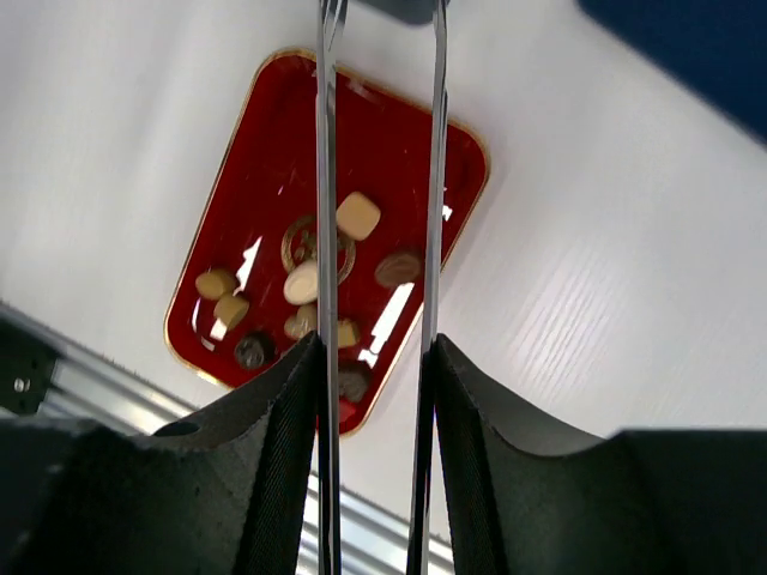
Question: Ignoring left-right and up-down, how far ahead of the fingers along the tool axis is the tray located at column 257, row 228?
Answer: 169 millimeters

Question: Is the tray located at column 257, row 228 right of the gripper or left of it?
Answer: left

